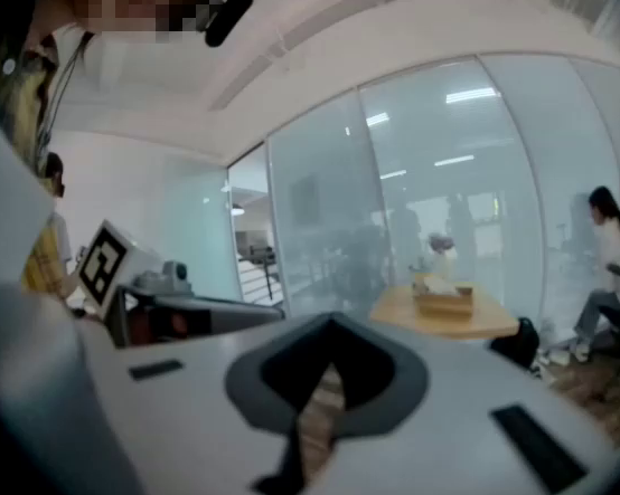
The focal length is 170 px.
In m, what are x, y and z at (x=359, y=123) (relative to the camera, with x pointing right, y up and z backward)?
(0.361, 0.934, -1.037)

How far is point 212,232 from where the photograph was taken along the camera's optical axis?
80.26 inches

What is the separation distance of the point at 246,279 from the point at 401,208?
2500mm

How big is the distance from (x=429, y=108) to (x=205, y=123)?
9.518ft

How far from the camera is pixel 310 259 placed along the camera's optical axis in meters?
1.456

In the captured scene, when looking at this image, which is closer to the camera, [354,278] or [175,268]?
[175,268]

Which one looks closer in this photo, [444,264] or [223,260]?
[444,264]

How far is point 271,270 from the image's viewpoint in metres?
2.990

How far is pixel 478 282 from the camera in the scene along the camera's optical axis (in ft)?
2.434

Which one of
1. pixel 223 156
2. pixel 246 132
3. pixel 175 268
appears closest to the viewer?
pixel 175 268

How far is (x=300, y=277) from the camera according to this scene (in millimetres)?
1552

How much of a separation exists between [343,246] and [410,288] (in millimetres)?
563

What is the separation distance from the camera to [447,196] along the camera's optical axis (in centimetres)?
80.0

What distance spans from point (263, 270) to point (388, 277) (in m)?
2.307

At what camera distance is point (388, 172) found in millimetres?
988

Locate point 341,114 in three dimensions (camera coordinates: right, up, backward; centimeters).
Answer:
(23.8, 107.2, -110.4)

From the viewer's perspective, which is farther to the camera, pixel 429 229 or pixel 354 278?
pixel 354 278

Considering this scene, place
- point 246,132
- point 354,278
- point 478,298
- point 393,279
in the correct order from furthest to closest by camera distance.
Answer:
1. point 246,132
2. point 354,278
3. point 393,279
4. point 478,298

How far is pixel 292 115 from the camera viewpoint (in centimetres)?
135.8

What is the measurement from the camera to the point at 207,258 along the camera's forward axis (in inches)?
78.05

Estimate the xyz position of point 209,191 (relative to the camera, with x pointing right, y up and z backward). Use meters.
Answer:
(-1.345, 0.717, -2.020)

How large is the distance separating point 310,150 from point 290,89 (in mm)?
831

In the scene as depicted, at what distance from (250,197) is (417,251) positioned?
2.402 meters
